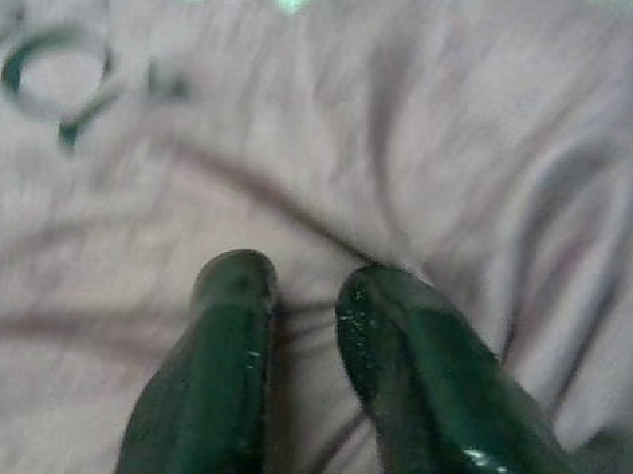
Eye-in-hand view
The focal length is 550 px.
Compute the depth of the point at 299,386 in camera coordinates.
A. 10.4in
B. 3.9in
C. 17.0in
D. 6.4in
B.

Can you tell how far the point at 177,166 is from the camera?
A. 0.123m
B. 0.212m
A.

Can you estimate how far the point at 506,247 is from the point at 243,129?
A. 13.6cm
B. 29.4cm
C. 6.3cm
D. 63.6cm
C.

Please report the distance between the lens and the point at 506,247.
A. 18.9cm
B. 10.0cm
B.

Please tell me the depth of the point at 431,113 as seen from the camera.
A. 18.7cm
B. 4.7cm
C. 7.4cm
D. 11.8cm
D.

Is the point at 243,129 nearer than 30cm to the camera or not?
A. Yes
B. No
A.

